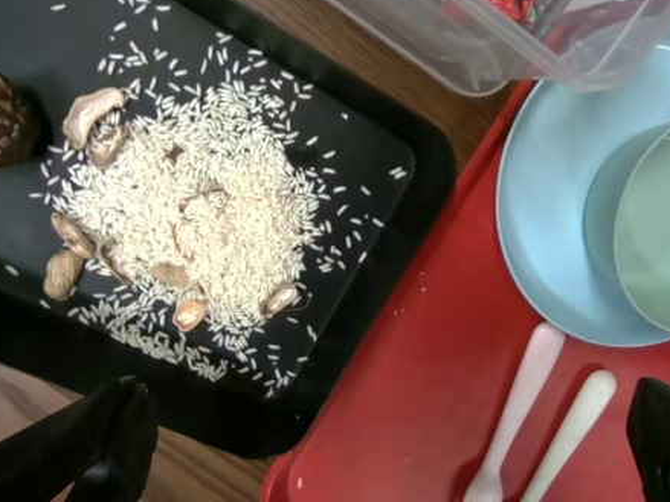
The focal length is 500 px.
Question: How far ahead along the tool axis is the black tray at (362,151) from the TCP, in cm? No need to be exact.
Answer: 18 cm

Question: Left or right: where is the black tray relative to the jaws?
Answer: left

Question: From the gripper's perspective, how far above or below its aim is the brown chunk, in cm? No need to be exact.
Answer: 2 cm up

Question: lateral offset of the brown chunk from the gripper fingers, in cm? No need to be exact.
Answer: 17 cm left

